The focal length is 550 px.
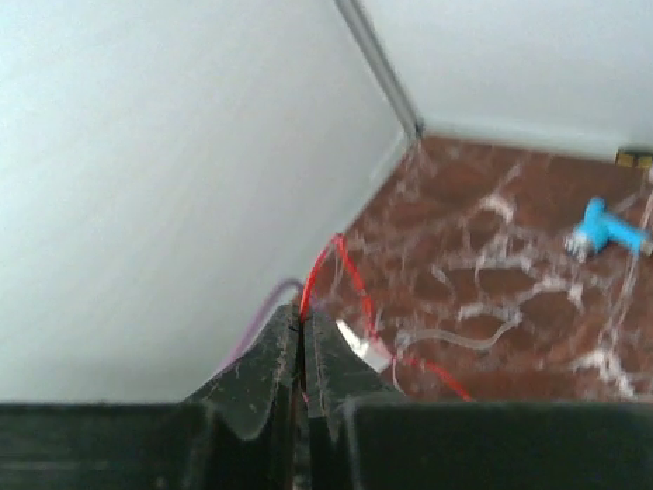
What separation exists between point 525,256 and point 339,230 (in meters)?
0.37

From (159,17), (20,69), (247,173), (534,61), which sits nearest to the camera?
(20,69)

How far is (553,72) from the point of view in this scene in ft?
2.51

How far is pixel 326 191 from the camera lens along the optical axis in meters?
1.00

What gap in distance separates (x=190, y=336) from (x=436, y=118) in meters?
0.59

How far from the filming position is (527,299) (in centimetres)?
72.1

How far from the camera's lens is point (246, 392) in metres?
0.08

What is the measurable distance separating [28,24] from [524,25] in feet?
2.02

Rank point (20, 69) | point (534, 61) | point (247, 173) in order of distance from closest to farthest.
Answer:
point (20, 69), point (534, 61), point (247, 173)

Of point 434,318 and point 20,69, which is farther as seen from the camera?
point 434,318

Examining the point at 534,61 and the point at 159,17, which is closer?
the point at 159,17

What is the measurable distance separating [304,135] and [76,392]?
53.6cm

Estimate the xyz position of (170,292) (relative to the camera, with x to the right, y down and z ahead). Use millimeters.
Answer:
(-241, 74, 843)

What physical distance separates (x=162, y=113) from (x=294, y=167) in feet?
0.83

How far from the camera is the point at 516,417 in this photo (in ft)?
0.11

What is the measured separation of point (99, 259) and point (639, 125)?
759 millimetres

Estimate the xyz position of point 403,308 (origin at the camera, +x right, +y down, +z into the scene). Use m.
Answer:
(0.112, 0.093, 0.811)

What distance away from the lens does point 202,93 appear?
0.79 m

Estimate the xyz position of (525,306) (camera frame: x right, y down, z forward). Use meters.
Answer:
(0.256, 0.080, 0.716)

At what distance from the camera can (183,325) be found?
0.87 metres

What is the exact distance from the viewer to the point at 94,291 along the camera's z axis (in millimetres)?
763

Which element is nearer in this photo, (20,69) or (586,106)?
(20,69)

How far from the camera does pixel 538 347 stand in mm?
675
